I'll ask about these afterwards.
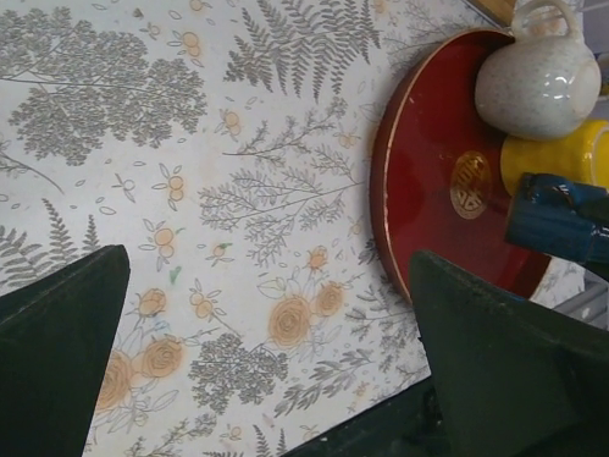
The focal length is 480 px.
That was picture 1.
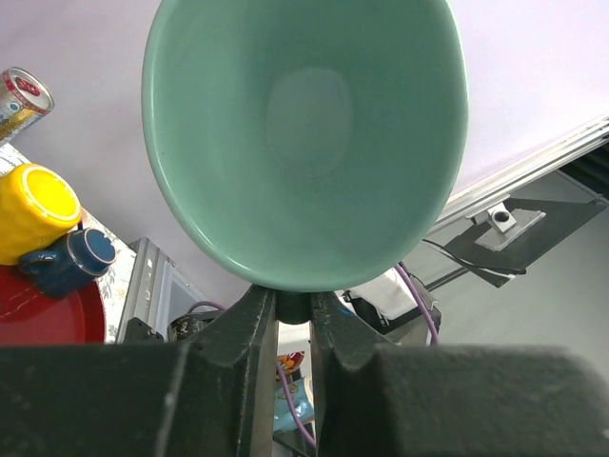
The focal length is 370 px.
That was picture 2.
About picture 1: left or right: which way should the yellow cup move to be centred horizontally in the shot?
left
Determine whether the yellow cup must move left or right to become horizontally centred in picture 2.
right
